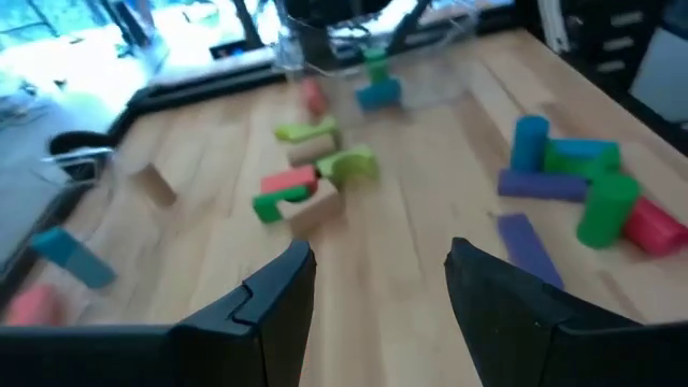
Q1. Find x, y, z, in inches, such that the green cylinder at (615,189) is at the fingertip point plus (x, y, z) along the camera axes x right, y down, z forward.
A1. (7.3, -1.0, 5.6)

